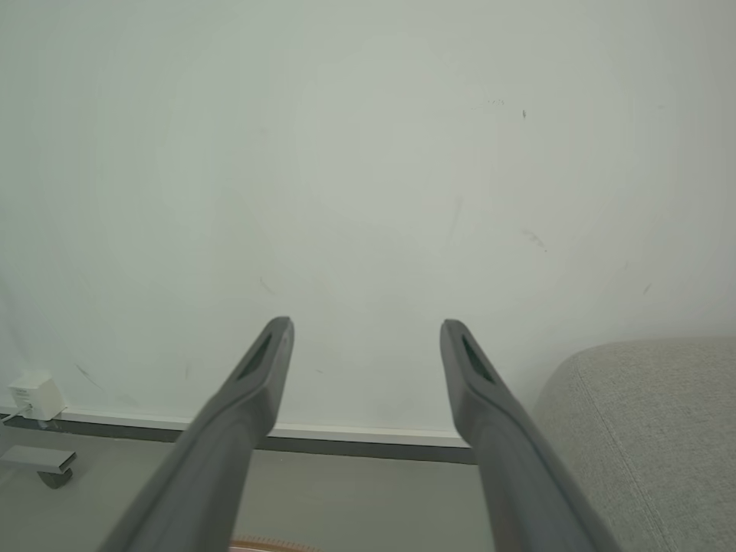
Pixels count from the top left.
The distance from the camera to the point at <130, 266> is twenty-seven inches.
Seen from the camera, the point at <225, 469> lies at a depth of three inches.
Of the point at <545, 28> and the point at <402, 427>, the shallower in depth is the point at <545, 28>.
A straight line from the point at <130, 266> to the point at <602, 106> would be thirty-one inches long.
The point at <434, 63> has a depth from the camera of nineteen inches.
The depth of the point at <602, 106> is eighteen inches.
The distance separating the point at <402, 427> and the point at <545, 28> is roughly twenty-six inches.
